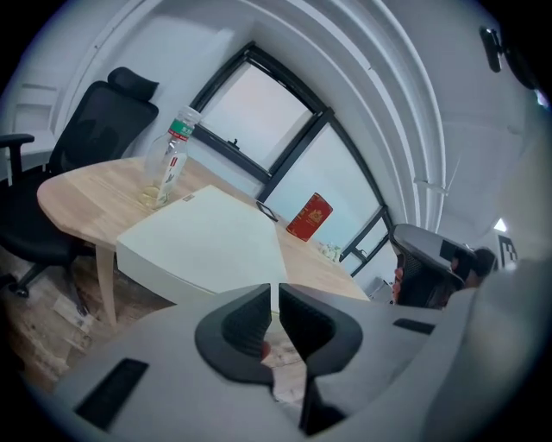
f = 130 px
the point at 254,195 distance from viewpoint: 47.0 inches
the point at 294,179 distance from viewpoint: 48.2 inches
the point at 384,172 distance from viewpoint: 44.7 inches
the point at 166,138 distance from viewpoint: 6.2 inches
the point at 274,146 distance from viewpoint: 41.6 inches
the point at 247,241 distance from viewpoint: 9.5 inches
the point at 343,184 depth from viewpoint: 54.6 inches
